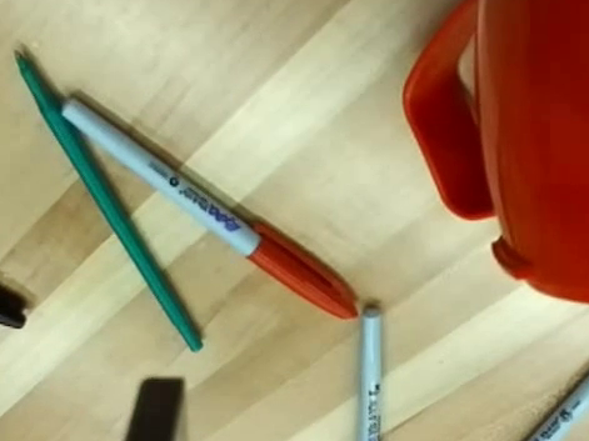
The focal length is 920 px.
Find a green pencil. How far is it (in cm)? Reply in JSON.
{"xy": [116, 218], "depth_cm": 37.0}
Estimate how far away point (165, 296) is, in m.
0.392
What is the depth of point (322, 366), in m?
0.414
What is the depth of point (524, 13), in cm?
22.2
